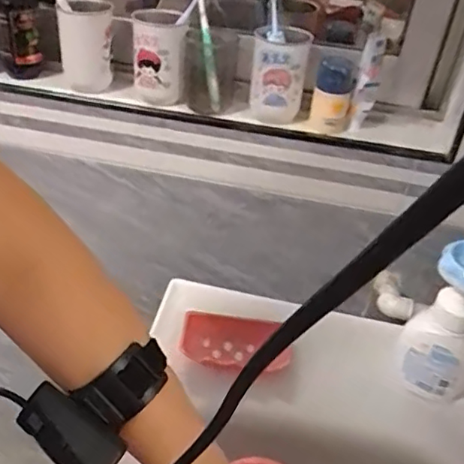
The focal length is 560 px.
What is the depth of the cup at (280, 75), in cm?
79.4
